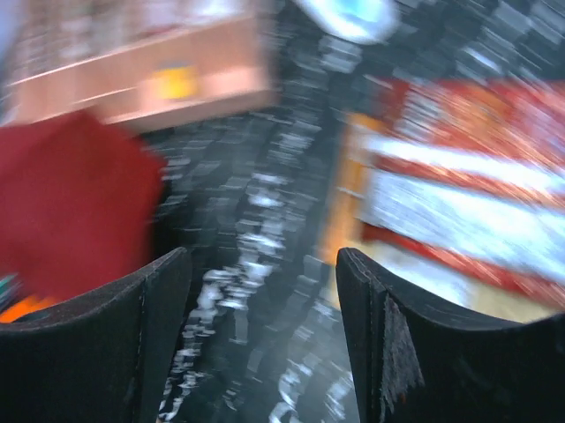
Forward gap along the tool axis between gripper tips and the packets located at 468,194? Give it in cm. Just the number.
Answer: 12.6
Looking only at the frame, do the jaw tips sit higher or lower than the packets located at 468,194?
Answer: lower
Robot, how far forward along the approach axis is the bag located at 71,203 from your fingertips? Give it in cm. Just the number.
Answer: 11.8
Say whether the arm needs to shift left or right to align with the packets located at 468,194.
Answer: right
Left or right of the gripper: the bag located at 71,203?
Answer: left
